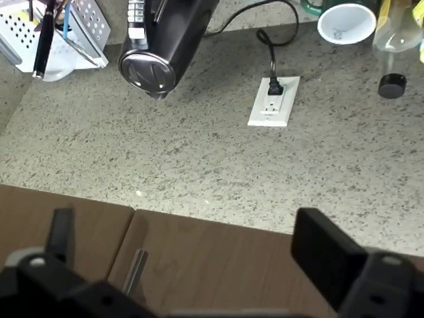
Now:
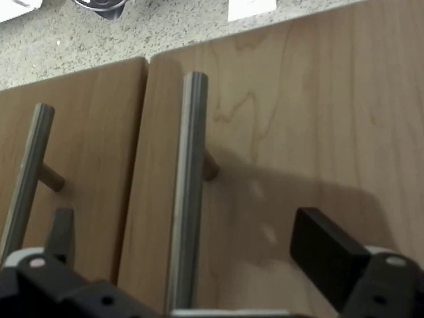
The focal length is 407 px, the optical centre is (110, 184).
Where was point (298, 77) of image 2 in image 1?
[199, 263]
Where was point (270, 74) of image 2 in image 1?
[187, 254]
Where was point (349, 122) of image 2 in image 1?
[210, 301]
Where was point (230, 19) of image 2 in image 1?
[249, 123]
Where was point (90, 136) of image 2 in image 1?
[89, 251]
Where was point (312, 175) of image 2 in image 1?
out of view
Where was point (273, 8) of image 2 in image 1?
[284, 125]
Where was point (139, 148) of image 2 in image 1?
[111, 271]
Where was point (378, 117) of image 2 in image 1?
[223, 305]
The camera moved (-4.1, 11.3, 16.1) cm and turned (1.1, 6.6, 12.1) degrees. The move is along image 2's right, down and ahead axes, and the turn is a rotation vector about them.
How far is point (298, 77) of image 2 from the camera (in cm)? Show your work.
Match in image 1: (199, 263)
Lens distortion: small
With the camera's turn undone = (199, 263) rotated by (-1.1, -6.6, -12.1) degrees = (166, 254)
Shift in y = 254 − 77 = 177 px
Pixels from centre = 254 − 184 = 70 px
Depth = (focal length × move down − pixels from centre × move ahead) ÷ shift = (407 × 11.3 − 70 × 16.1) ÷ 177 = (4599.1 − 1127) ÷ 177 = 3472.1 ÷ 177 = 19.6 cm
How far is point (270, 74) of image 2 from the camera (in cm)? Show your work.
Match in image 1: (187, 254)
Lens distortion: small
With the camera's turn undone = (187, 254) rotated by (-1.1, -6.6, -12.1) degrees = (153, 248)
Shift in y = 248 − 74 = 174 px
Pixels from centre = 248 − 184 = 64 px
Depth = (focal length × move down − pixels from centre × move ahead) ÷ shift = (407 × 11.3 − 64 × 16.1) ÷ 174 = (4599.1 − 1030.4) ÷ 174 = 3568.7 ÷ 174 = 20.5 cm
